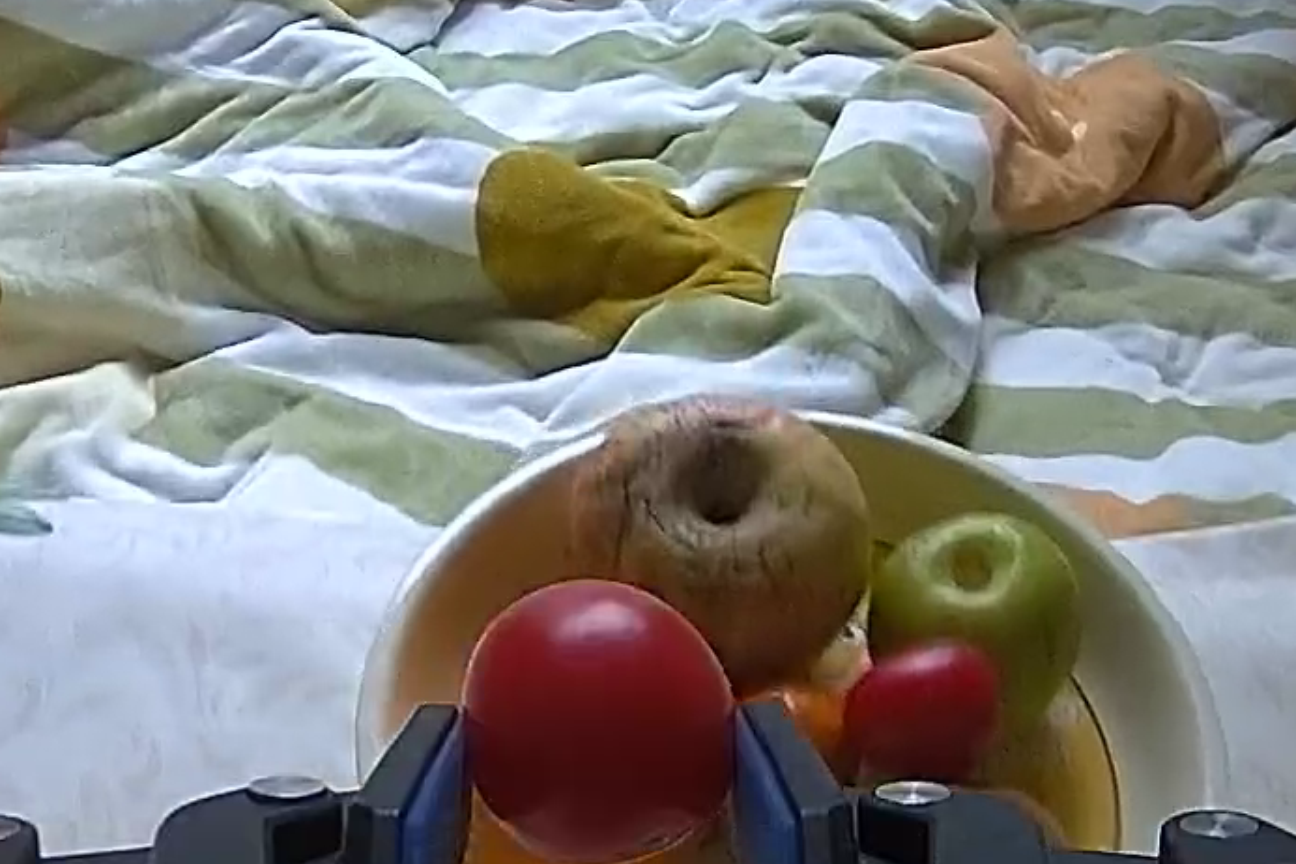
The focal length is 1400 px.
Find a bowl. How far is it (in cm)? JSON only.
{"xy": [494, 554], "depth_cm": 34.5}
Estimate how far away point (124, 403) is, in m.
0.692
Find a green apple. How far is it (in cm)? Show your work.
Position in the image: (982, 580)
Edges: (888, 551), (1074, 659)
Size in the image = √((1074 - 888)² + (659 - 551)²) = 215 px
True size ≈ 5.1 cm
Depth = focal length · true size / size in the image = 1400 · 5.1 / 215 = 33.2 cm
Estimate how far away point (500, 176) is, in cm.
75.4
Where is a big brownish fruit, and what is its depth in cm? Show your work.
Position in the image: (713, 504)
Edges: (604, 435), (852, 612)
Size in the image = √((852 - 604)² + (612 - 435)²) = 305 px
True size ≈ 7.0 cm
Depth = focal length · true size / size in the image = 1400 · 7.0 / 305 = 32.1 cm
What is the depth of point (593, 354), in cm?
72.2
